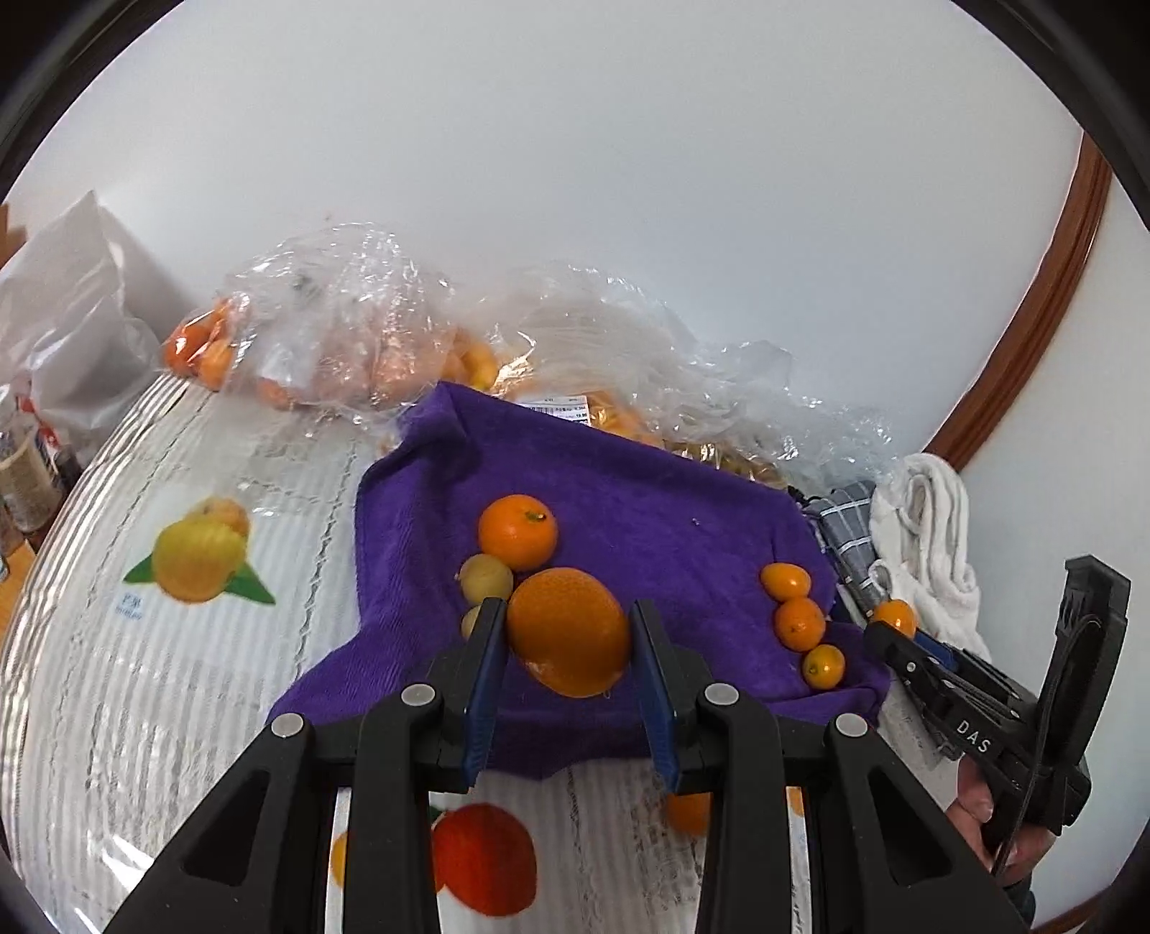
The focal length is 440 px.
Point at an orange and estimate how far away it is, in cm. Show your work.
Location: (568, 634)
Opposite edges: (526, 579), (613, 684)
Apparent size = √((613 - 526)² + (684 - 579)²) = 136 px
Physical size ≈ 3.5 cm
Distance = focal length · physical size / apparent size = 440 · 3.5 / 136 = 11.3 cm
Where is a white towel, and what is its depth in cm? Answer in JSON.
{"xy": [920, 514], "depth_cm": 37.8}
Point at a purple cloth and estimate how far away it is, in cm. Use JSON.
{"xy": [681, 533], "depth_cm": 32.8}
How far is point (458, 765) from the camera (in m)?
0.063
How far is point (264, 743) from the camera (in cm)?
5.6
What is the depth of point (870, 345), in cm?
41.8
